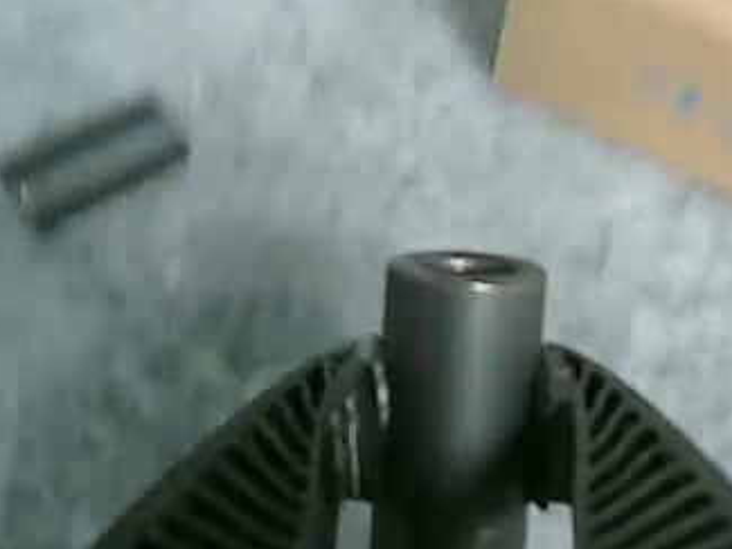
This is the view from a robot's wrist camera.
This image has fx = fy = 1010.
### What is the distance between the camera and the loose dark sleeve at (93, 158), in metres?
0.213 m

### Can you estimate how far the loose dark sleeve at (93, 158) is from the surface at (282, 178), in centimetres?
3.8 cm

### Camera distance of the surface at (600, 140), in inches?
9.2 in

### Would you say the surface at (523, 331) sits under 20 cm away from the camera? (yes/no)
Yes

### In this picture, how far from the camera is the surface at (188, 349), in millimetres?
201 mm

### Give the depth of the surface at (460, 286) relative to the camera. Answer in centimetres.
10.3 cm

